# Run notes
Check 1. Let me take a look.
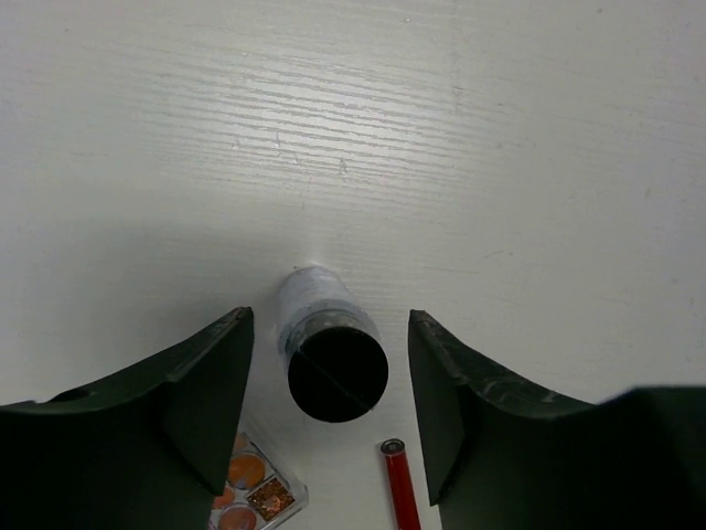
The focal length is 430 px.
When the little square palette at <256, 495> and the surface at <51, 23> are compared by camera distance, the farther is the little square palette at <256, 495>.
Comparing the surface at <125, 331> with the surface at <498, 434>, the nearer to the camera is the surface at <498, 434>.
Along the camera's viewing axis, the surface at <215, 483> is 107 millimetres out.
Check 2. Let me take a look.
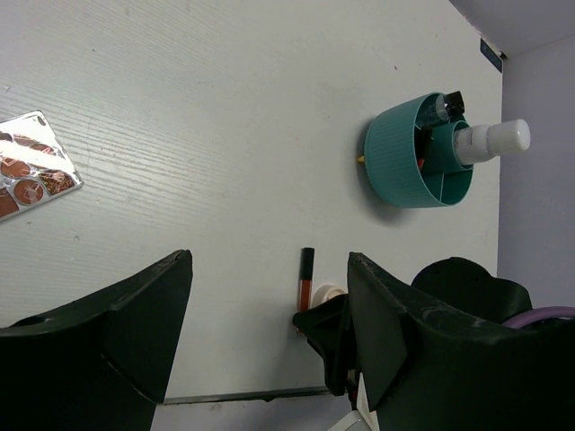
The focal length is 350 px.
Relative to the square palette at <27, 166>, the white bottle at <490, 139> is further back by 123 millimetres.
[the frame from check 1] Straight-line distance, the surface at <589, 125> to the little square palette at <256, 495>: 255 millimetres.
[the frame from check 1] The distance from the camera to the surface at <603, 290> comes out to 238 millimetres.
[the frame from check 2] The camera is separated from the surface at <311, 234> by 437 millimetres.
